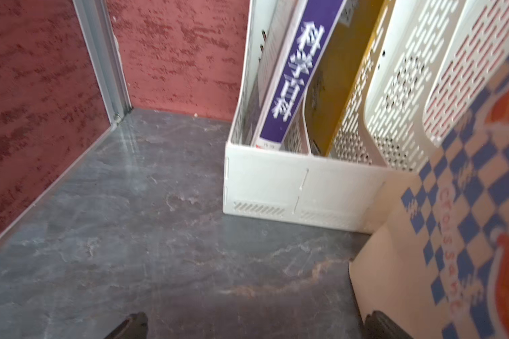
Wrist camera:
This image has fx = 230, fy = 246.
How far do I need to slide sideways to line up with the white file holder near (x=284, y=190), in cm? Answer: right 3.1 centimeters
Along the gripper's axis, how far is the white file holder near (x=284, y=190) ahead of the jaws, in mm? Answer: roughly 157 millimeters
